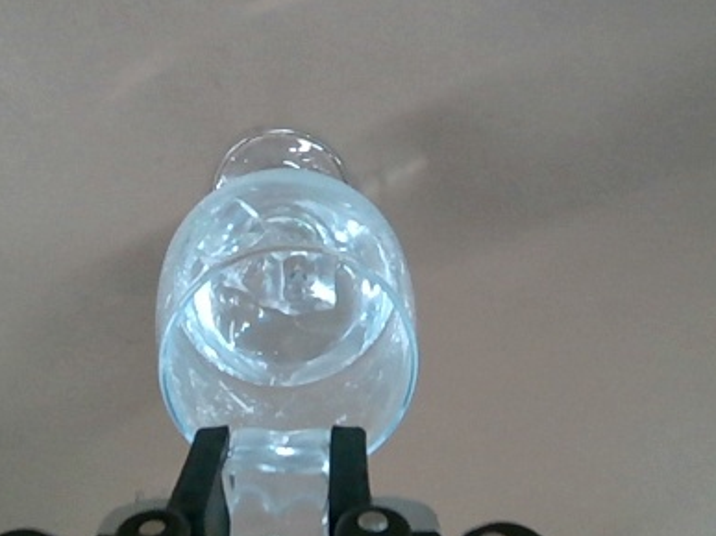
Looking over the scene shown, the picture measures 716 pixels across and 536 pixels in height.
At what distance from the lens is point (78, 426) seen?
0.390 m

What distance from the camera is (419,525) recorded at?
14.1 centimetres

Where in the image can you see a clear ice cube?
(278, 507)

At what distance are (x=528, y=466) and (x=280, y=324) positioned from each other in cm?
29.0

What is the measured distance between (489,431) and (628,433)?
3.24 inches

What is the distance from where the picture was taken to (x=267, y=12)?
0.334m

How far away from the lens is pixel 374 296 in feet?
0.599

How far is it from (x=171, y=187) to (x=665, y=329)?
281 mm

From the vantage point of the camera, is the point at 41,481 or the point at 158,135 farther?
the point at 41,481

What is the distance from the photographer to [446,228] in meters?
0.378

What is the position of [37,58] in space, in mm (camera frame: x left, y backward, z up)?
(154, -328, 100)

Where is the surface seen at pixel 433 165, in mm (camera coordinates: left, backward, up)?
(-39, -367, 53)

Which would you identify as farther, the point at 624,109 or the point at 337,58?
the point at 624,109

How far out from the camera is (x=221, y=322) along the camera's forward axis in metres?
0.182

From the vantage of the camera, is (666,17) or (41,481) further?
(41,481)

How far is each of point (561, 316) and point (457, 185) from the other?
0.315 feet

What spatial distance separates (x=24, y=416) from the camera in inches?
15.15

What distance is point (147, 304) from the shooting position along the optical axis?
0.373 metres
